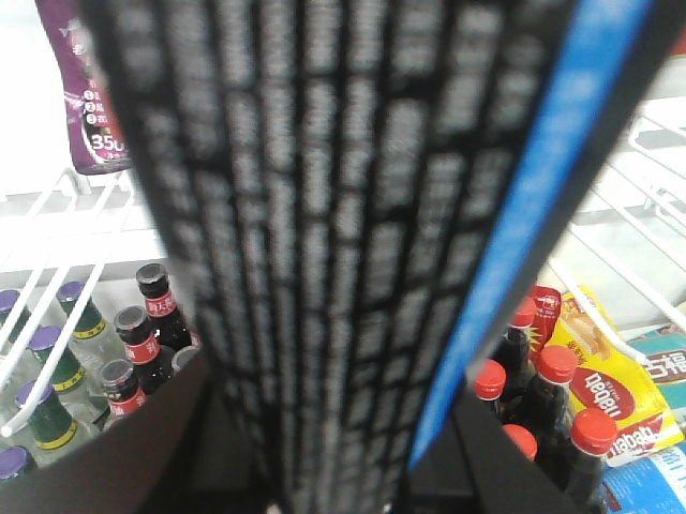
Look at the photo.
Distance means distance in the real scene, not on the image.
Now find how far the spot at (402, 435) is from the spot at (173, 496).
approximately 1.2 inches

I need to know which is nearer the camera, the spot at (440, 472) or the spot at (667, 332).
the spot at (440, 472)

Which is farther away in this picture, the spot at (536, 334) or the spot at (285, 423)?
the spot at (536, 334)

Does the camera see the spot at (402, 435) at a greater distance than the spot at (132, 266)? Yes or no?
no

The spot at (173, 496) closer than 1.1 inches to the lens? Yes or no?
no

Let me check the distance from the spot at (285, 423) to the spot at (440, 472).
approximately 1.0 inches

